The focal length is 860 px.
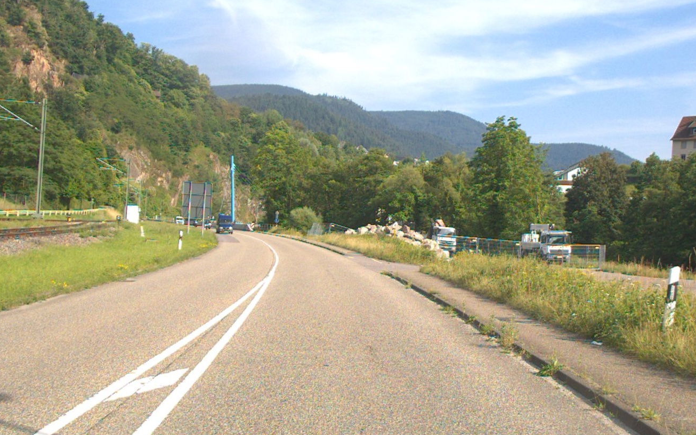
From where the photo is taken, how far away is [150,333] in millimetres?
13226

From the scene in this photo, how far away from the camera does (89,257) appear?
32028 mm

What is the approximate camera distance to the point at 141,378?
9168 millimetres

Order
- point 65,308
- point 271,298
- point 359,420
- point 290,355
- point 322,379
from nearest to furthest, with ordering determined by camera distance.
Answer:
point 359,420 < point 322,379 < point 290,355 < point 65,308 < point 271,298

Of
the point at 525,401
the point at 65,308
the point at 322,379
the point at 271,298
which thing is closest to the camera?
the point at 525,401

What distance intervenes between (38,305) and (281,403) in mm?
11022

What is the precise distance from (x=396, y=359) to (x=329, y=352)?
1.00 metres

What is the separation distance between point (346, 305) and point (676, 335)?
941 centimetres

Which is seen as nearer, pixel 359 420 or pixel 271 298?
pixel 359 420

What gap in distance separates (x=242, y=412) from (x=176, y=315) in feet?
28.4

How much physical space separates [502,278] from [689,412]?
13.6 metres

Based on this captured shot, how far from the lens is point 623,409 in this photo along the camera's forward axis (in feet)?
24.5

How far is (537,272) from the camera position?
67.7ft

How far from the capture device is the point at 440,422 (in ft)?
23.7

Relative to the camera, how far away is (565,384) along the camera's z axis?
9034 mm

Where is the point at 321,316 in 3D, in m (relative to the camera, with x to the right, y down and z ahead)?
(-0.49, 1.77, 16.06)

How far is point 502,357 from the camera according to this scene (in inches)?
434

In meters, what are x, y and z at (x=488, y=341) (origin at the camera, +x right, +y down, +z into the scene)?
(2.09, 1.76, 12.68)

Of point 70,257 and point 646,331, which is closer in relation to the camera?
point 646,331

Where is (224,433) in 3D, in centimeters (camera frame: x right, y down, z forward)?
(-97, 161, 674)

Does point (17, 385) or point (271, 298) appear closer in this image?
point (17, 385)

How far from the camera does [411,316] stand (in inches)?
644

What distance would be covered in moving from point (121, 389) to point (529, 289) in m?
11.6
